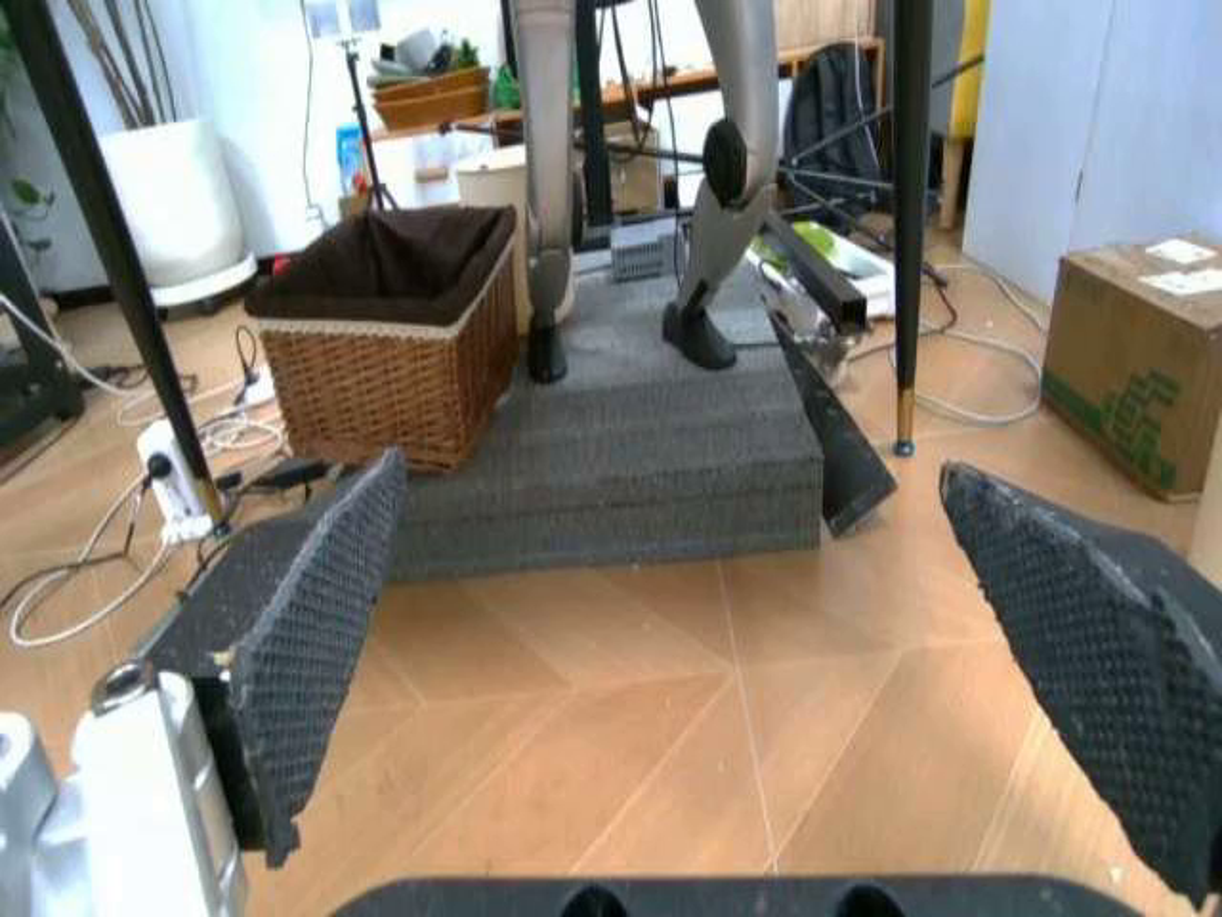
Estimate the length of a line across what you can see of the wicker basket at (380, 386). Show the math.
True span ~ 43.0 cm
Endpoints: (284, 417), (517, 343)
Apparent span = sqrt((517 - 284)**2 + (417 - 343)**2) = 244 px
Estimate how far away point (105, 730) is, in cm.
6.0
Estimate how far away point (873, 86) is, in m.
2.10
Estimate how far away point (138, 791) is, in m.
0.06
